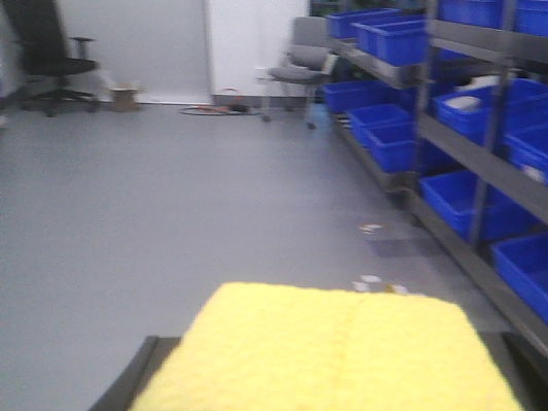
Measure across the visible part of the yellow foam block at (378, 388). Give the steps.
Real span ≈ 5.8 cm
Endpoints: (145, 388), (509, 388)
Apparent span = 509 − 145 = 364 px
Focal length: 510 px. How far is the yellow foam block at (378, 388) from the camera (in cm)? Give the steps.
Distance = focal length × real span / apparent span = 510 × 5.8 / 364 = 8.1 cm
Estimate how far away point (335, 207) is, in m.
2.622
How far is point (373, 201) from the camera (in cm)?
271.3
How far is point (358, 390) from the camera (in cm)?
7.8
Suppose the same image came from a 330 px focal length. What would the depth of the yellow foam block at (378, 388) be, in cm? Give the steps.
Distance = focal length × real span / apparent span = 330 × 5.8 / 364 = 5.3 cm
